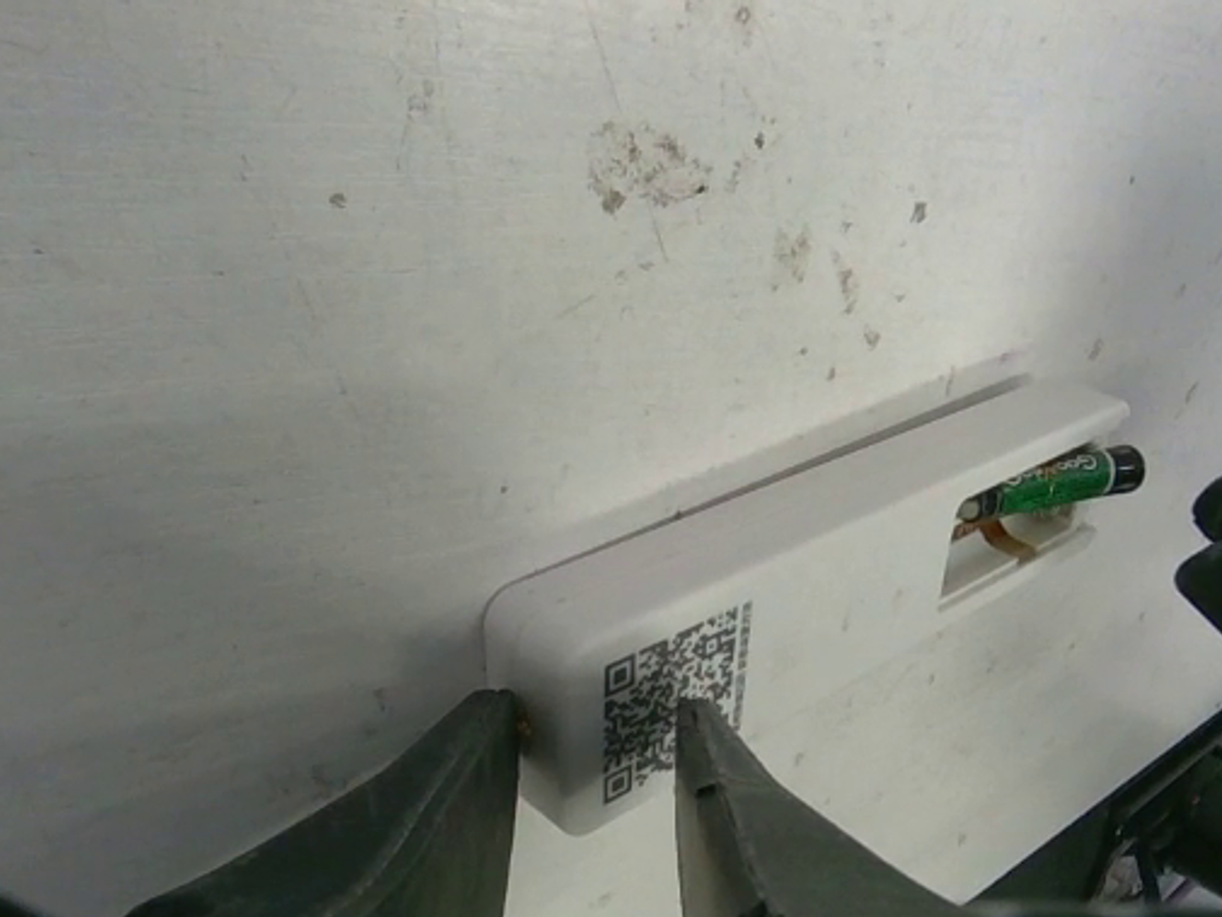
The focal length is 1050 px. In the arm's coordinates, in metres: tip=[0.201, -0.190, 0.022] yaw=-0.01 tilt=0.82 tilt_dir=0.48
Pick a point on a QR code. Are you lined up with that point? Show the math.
QR code: at (690, 666)
Spot straight below the gripper: (594, 712)
Offset right in the image ≈ 0.014 m
Offset up in the image ≈ 0.004 m
Image right, in the arm's axes = (cos(yaw), sin(yaw)) = (cos(-0.01), sin(-0.01)) = (1.000, -0.010)
Image up, in the arm's axes = (-sin(yaw), cos(yaw)) = (0.010, 1.000)
Move = offset right · image right + offset up · image up = 0.014 · (1.000, -0.010) + 0.004 · (0.010, 1.000) = (0.014, 0.004) m
New position = tip + move = (0.201, -0.190) + (0.014, 0.004) = (0.215, -0.186) m
Length of the move = √(0.014² + 0.004²) = 0.015 m
Lined up (within 0.02 m)? 0.015 < 0.02, so yes
